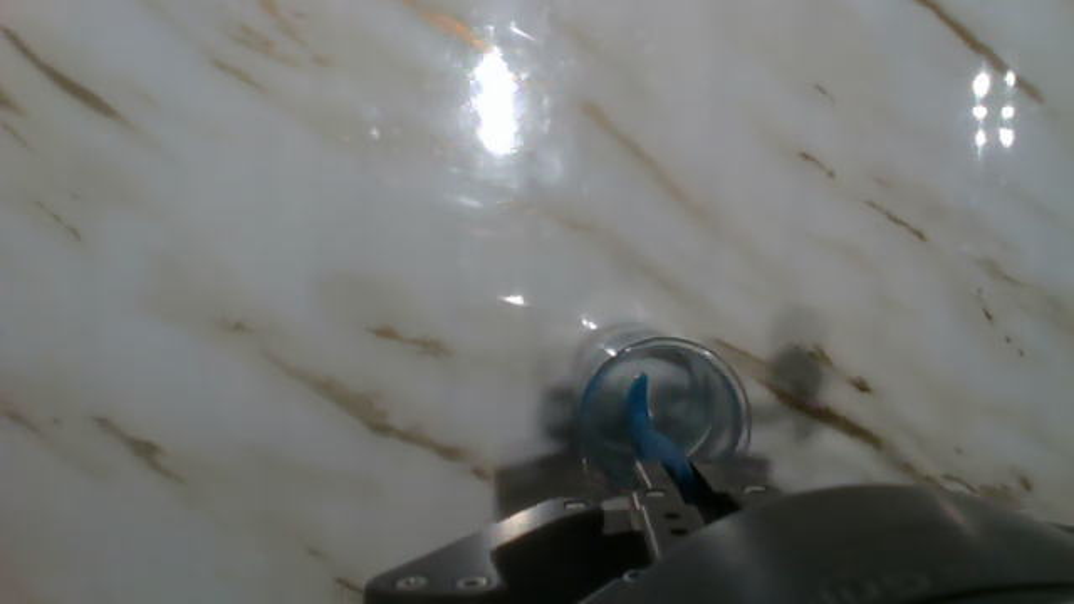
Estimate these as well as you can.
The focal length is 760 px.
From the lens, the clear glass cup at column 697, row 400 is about 0.400 metres away.
